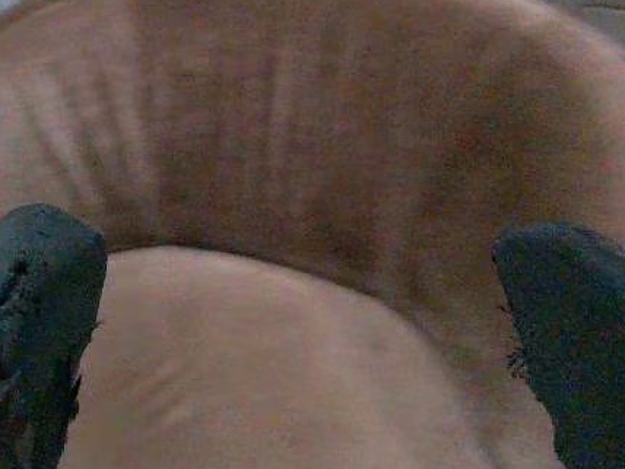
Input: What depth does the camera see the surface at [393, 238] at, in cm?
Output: Looks like 67.0 centimetres.
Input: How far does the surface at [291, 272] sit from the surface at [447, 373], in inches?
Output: I'd say 8.7 inches.
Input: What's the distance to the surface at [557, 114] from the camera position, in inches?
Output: I'd estimate 21.4 inches.
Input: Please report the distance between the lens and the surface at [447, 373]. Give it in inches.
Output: Looks like 24.7 inches.
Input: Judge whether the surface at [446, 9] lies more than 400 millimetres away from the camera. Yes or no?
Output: yes
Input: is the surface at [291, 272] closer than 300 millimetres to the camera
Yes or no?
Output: no
